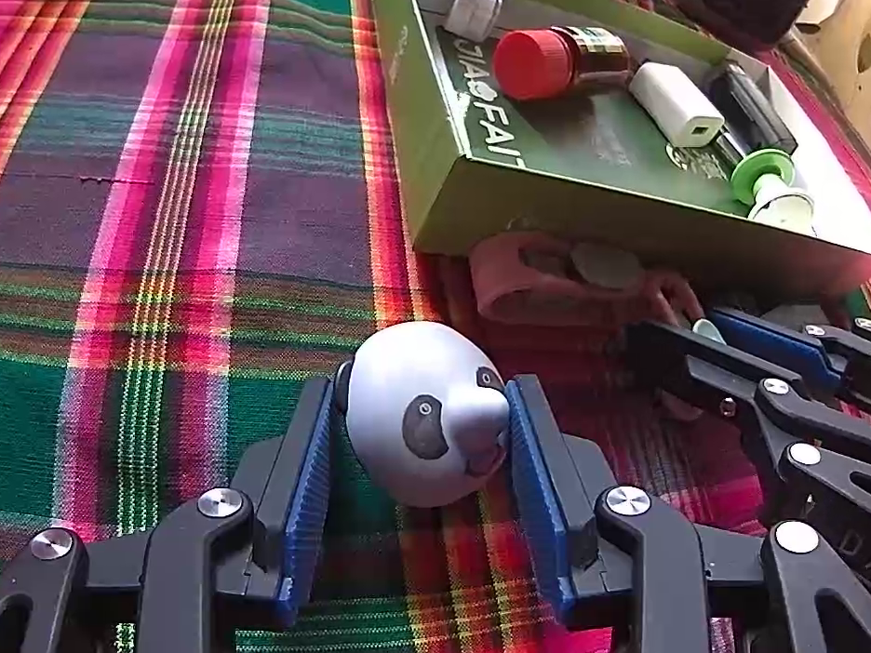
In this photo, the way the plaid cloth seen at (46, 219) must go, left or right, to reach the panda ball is right.
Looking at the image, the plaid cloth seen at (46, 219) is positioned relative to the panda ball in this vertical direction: up.
